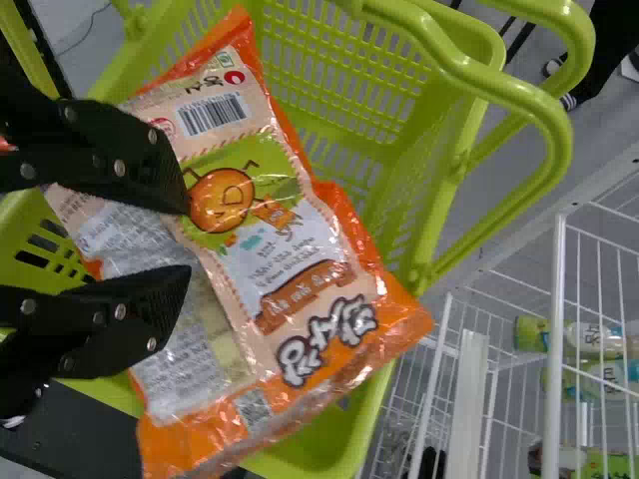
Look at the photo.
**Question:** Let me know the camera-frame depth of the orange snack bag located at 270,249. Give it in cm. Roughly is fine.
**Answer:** 20 centimetres.

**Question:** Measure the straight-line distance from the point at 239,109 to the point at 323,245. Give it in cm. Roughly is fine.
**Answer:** 9 centimetres.

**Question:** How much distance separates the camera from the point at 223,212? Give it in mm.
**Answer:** 201 millimetres.

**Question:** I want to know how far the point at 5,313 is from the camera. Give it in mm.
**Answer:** 90 millimetres.

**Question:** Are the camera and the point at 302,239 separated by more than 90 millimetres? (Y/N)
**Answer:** Y.

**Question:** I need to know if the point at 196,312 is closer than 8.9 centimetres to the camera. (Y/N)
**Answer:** N.

